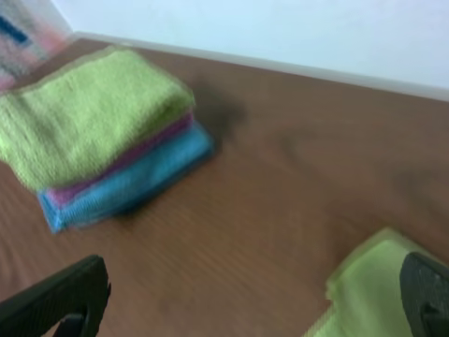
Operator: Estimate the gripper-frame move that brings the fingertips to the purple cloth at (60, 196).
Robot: left 15.4cm, then down 5.1cm, then forward 13.8cm
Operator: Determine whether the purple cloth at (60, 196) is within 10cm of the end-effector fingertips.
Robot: no
